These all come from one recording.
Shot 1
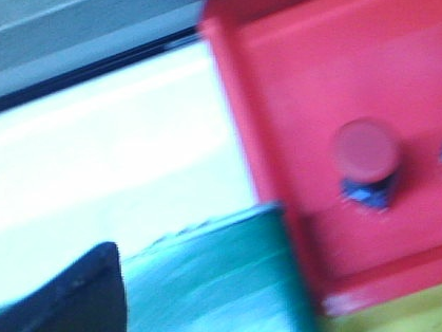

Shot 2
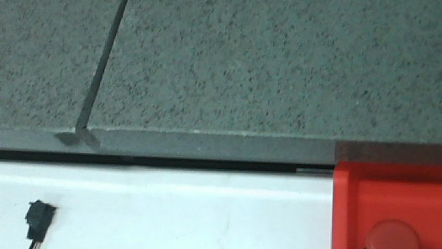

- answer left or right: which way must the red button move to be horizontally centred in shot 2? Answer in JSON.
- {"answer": "left"}
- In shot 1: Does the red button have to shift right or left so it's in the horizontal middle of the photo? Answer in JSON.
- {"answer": "left"}
